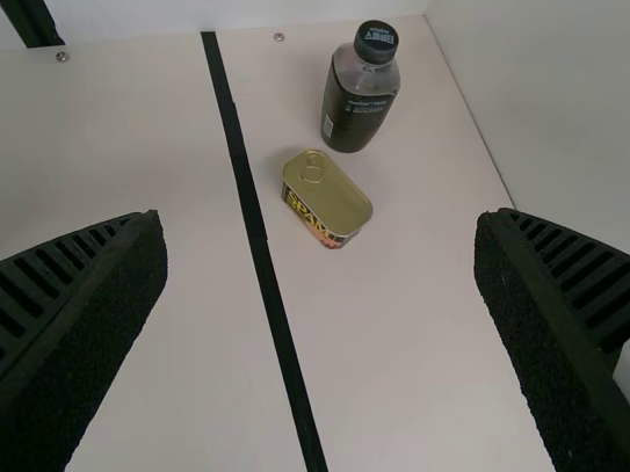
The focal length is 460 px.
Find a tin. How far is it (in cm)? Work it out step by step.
Location: (326, 197)
Edge pixels: (288, 161), (357, 233)
Size in pixels = √((357 − 288)² + (233 − 161)²) = 100 px
Real size ≈ 10.3 cm
Distance = focal length × real size ÷ size in pixels = 460 × 10.3 ÷ 100 = 47.4 cm
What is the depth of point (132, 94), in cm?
52.4
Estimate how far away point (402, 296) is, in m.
0.485
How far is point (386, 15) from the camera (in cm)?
66.2
